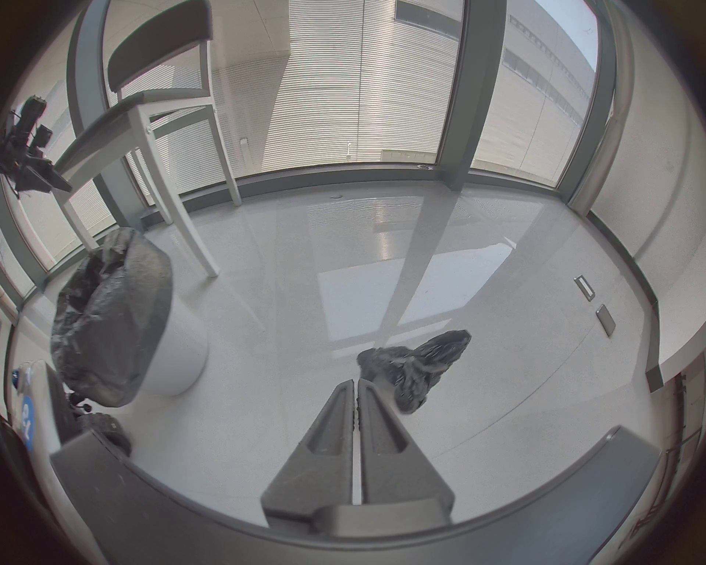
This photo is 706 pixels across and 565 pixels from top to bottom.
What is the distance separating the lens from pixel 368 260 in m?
0.490

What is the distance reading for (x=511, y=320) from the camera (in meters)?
0.383

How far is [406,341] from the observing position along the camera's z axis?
1.172ft

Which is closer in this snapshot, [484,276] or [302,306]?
[302,306]

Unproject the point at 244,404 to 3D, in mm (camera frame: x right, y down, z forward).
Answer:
(-187, 213, 271)

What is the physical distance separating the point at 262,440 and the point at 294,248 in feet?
1.460

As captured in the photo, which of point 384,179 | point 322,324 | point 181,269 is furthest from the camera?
point 384,179

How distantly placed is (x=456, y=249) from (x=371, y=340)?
0.394 metres

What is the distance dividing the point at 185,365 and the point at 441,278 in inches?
22.84

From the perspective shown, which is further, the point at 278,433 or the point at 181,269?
the point at 181,269

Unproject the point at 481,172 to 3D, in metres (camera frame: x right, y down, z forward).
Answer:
(0.767, -0.646, 0.882)

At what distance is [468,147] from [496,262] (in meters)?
0.530

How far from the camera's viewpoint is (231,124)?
1.683ft

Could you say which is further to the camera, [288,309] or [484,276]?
[484,276]

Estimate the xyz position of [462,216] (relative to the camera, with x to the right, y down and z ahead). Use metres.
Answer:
(0.436, -0.258, 0.657)

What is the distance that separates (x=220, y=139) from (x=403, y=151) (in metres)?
0.760

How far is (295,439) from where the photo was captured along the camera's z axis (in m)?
0.245

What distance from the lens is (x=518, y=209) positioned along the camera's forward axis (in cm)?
78.0

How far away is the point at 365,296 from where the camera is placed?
421mm

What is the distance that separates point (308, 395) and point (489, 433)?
0.337 meters

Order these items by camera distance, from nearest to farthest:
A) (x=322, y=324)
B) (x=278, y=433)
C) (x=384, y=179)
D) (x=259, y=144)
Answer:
1. (x=278, y=433)
2. (x=322, y=324)
3. (x=259, y=144)
4. (x=384, y=179)

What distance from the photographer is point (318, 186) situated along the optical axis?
0.733m

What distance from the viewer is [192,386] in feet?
0.900
